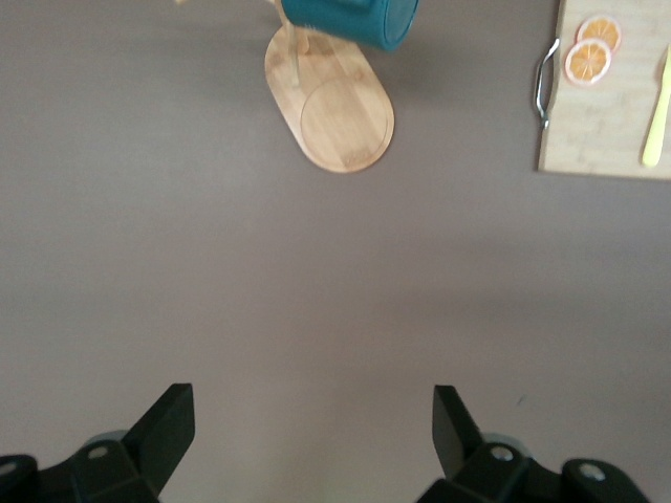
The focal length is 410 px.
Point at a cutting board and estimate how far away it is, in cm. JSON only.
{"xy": [594, 135], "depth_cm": 55.6}
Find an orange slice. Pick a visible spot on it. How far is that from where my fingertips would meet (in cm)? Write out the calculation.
Where the fingertips would meet: pixel (313, 409), depth ≈ 16.4 cm
Orange slice: pixel (590, 57), depth ≈ 53.7 cm
Forward = object depth - fingertip depth = 53.7 - 16.4 = 37.3 cm
Right of the fingertips ≈ 34.6 cm
Down from the fingertips ≈ -32.8 cm
Total distance = √(forward² + right² + down²) = √(37.3² + 34.6² + (-32.8)²) = 60.5 cm
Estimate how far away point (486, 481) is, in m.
0.094
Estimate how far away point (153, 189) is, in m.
0.585
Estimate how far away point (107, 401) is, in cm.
63.3
